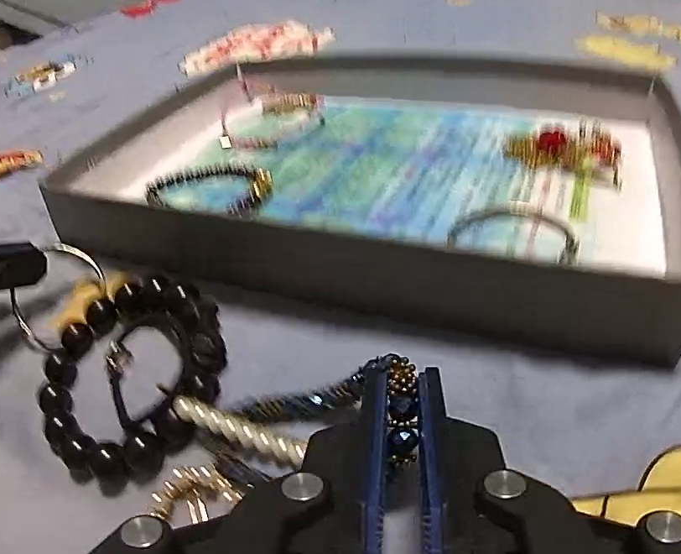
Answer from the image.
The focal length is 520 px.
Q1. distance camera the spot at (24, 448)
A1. 16.8 centimeters

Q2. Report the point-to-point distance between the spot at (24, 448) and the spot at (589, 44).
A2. 50.2 centimeters

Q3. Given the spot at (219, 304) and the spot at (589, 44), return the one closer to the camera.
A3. the spot at (219, 304)

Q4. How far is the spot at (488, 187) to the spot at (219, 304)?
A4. 12.9 centimeters

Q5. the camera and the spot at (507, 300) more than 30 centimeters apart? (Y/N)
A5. N

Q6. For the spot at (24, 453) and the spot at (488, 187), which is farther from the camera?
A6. the spot at (488, 187)

